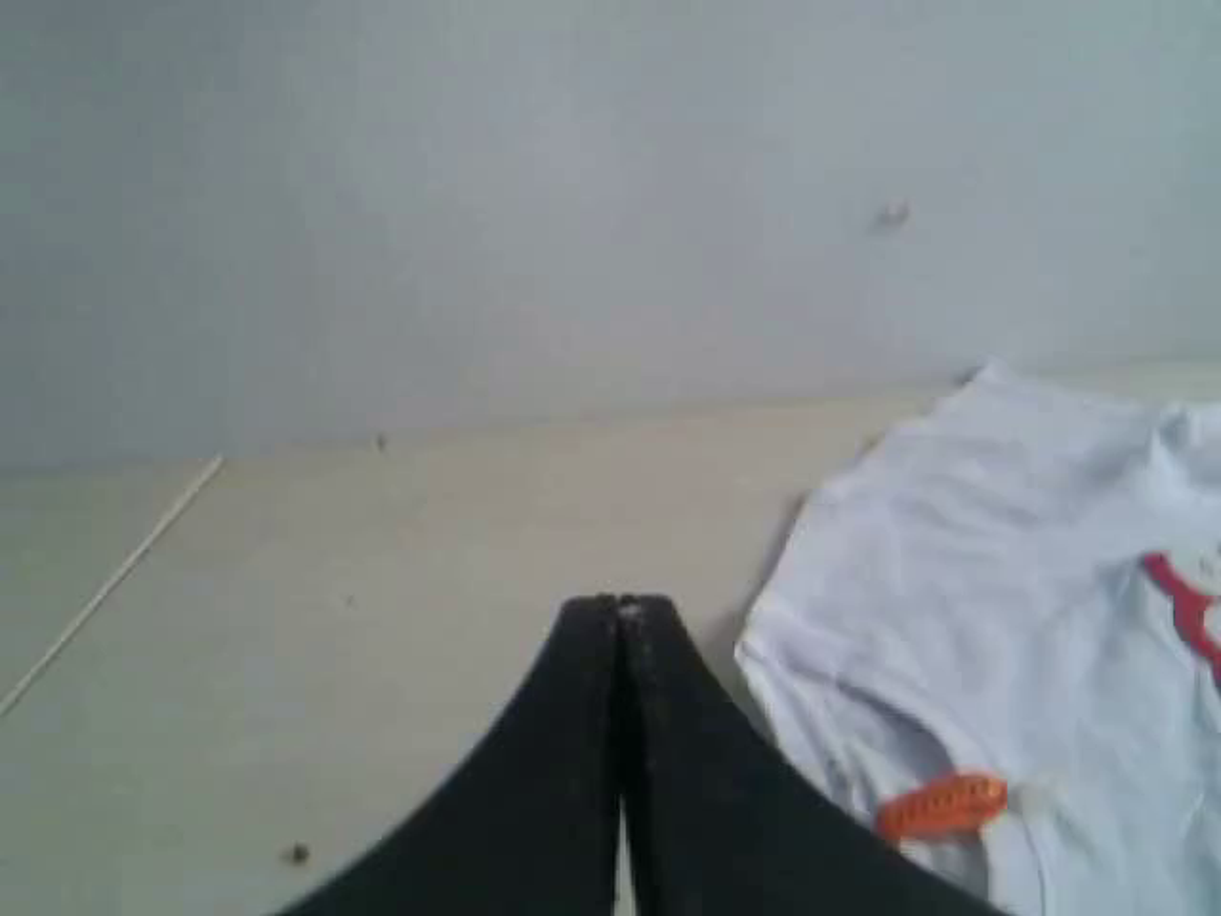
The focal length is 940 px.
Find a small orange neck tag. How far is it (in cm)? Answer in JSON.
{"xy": [960, 802], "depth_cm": 34.2}
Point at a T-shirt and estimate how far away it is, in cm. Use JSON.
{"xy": [989, 600], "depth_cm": 45.5}
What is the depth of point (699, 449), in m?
0.66
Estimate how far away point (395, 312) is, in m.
0.68
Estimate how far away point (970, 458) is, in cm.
58.7
